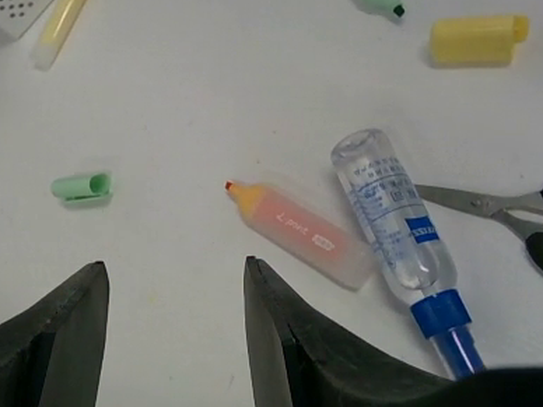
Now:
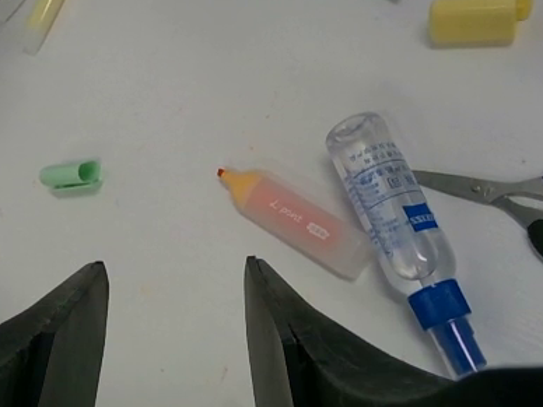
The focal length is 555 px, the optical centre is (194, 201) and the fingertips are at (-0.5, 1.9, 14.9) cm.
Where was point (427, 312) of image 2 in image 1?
[429, 321]
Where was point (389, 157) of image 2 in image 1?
[392, 171]
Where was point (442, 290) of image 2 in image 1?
[444, 299]
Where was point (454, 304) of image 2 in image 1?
[455, 313]
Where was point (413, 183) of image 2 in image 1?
[415, 197]
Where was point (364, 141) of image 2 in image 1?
[368, 157]
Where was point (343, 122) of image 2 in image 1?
[348, 138]
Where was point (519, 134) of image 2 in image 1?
[517, 151]
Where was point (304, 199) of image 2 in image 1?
[309, 212]
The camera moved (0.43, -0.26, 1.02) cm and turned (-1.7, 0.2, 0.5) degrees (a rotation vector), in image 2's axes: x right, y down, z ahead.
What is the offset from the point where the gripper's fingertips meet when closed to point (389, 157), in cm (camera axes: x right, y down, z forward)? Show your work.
Match in image 1: (392, 171)
Lens distortion: small
Without the rotation = (392, 171) rotated by (1.7, -0.2, -0.5) degrees = (390, 153)
Shift in y = 153 - 157 = -4 px, too small to triangulate
Depth by eye ≈ 26.2 cm
Right of the camera = (x - centre x) · depth / focal length = (389 - 194) · 26.2 / 555 = 9.2 cm
Down from the camera = (y - centre y) · depth / focal length = (157 - 201) · 26.2 / 555 = -2.1 cm
Offset = (right, down, depth) - fingertips = (9.2, -2.1, 26.2) - (-0.5, 1.9, 14.9) = (9.7, -4.0, 11.3) cm
Between the fingers? no
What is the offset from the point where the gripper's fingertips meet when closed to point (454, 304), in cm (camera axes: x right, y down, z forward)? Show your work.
Match in image 1: (455, 313)
Lens distortion: small
Without the rotation = (455, 313) rotated by (1.7, -0.2, -0.5) degrees = (452, 294)
Shift in y = 294 - 304 = -10 px
Pixels from centre = 294 - 201 = 93 px
Depth = (focal length · move down - pixels from centre · move ahead) / shift = (555 · (-0.26) - 93 · 1.02) / (-10) = (-144.3 - 94.86) / (-10) = -239.16 / (-10) = 23.9 cm
Right of the camera = (x - centre x) · depth / focal length = (454 - 194) · 23.9 / 555 = 11.2 cm
Down from the camera = (y - centre y) · depth / focal length = (304 - 201) · 23.9 / 555 = 4.4 cm
Offset = (right, down, depth) - fingertips = (11.2, 4.4, 23.9) - (-0.5, 1.9, 14.9) = (11.7, 2.5, 9.0) cm
Between the fingers? no
